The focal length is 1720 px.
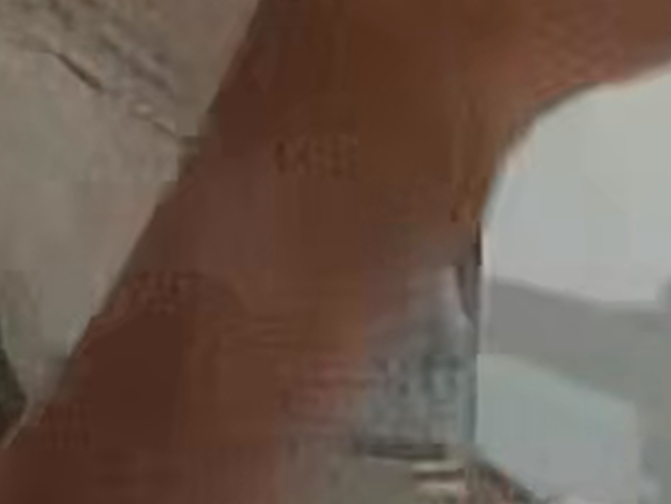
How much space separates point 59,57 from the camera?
5.405 ft

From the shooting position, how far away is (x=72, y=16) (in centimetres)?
163.7

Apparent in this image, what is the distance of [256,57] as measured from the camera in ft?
1.134

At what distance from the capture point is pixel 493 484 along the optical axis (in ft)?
4.872

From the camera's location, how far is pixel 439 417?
4.942 ft

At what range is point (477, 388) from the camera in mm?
1507

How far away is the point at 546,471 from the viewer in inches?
57.36

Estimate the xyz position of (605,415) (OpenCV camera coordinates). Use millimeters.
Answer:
(228, 138, 1441)

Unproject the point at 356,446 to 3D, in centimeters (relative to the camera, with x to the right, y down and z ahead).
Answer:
(1.9, 17.5, 153.8)

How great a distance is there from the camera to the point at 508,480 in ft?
4.850

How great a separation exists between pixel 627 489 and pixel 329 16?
1147 millimetres

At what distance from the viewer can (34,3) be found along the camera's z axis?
1645mm

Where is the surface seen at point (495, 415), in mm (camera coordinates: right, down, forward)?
(140, 143, 1494)
